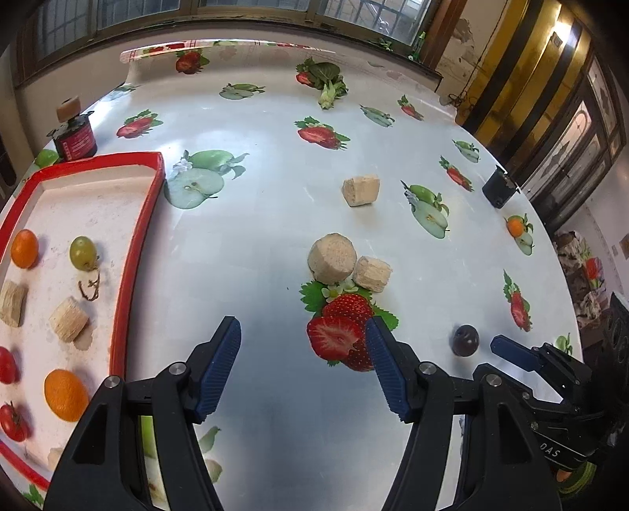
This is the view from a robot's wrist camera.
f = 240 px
> Quick one: depth of point 201,405, in mm? A rough figure will do.
Close to 63 mm.
> How far away from the viewer does point 398,216 sit, in mm? A rough figure will do.
248 mm or so.
> What is the distance between the camera and point 243,326, in mm? A rough figure will do.
Maybe 154 mm.
